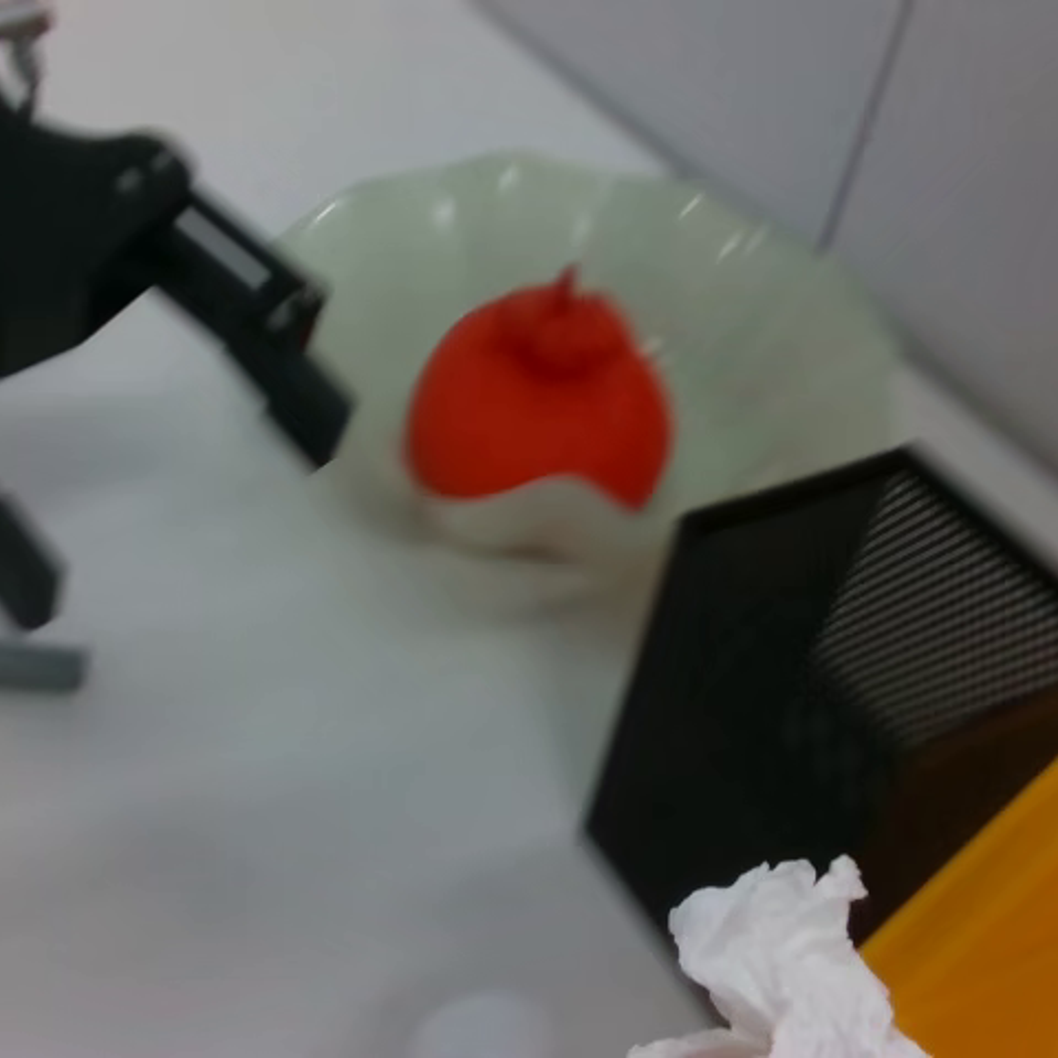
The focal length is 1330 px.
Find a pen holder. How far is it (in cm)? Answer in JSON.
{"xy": [838, 684], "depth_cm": 26.0}
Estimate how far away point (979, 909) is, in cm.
25.1
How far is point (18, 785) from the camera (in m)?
0.350
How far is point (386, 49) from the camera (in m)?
0.746
